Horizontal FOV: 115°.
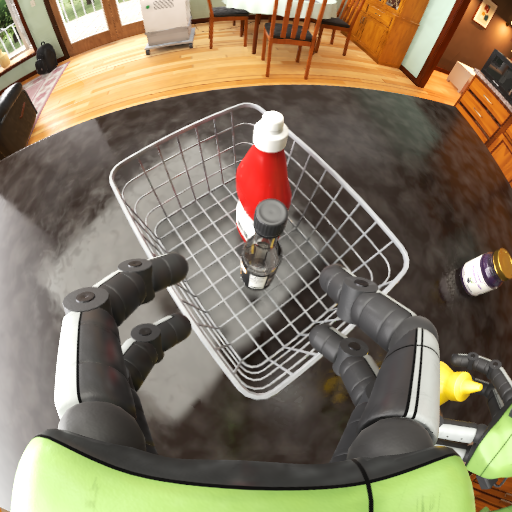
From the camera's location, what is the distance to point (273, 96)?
539 mm

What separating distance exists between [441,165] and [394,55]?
3.363 meters

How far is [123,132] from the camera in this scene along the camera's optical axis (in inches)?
18.65

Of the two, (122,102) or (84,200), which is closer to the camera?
(84,200)

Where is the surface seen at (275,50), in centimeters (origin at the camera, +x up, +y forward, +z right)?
(243.7, 231.9, 23.1)

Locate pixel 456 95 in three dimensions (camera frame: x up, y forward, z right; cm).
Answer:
(254.7, 255.4, 318.1)

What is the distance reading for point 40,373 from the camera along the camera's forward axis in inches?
11.36

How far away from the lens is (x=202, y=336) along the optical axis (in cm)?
19.9

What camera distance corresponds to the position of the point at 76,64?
7.400ft

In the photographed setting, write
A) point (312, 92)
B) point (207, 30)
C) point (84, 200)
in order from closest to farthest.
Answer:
point (84, 200) → point (312, 92) → point (207, 30)

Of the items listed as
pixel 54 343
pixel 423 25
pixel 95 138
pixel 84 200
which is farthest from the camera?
pixel 423 25

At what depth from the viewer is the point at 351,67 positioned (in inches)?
91.11

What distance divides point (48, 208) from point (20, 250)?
0.107m

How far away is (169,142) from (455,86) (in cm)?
505.5

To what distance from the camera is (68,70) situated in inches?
86.63

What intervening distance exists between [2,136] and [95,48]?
2.564m

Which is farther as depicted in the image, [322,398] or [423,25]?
[423,25]

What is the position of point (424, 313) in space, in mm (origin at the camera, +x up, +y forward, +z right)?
(-101, 369, 295)

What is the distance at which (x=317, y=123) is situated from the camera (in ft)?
1.675

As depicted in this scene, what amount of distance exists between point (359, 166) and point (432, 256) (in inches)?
9.21

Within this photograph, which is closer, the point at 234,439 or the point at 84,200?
the point at 234,439

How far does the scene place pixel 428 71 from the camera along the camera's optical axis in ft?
6.937

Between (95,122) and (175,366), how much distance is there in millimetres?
594
